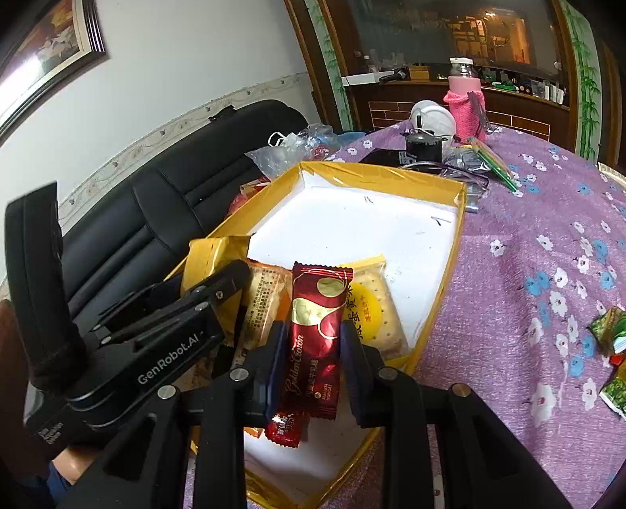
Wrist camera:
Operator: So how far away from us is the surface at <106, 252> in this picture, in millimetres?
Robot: 732 millimetres
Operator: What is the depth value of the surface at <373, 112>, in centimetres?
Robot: 118.8 centimetres
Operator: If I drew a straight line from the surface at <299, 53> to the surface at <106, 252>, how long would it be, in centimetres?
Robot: 175.9 centimetres
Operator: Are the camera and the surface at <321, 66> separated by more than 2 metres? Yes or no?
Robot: no
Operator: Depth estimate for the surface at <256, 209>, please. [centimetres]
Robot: 29.9 centimetres
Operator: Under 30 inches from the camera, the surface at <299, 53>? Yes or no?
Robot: no
